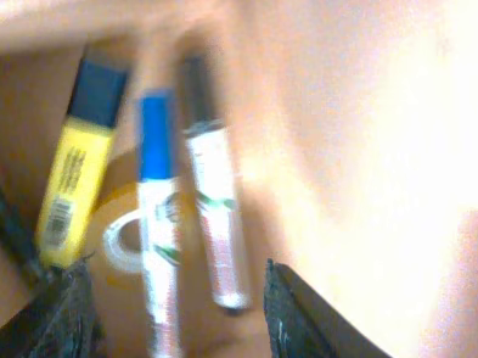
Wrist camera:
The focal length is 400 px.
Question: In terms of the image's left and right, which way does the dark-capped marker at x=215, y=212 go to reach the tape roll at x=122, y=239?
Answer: left

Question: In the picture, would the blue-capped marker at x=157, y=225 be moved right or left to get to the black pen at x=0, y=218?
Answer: left

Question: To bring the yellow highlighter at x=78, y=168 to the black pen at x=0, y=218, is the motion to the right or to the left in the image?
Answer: left

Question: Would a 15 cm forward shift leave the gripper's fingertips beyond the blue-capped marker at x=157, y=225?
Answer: yes

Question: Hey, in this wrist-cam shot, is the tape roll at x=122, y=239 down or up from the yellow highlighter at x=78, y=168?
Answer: down

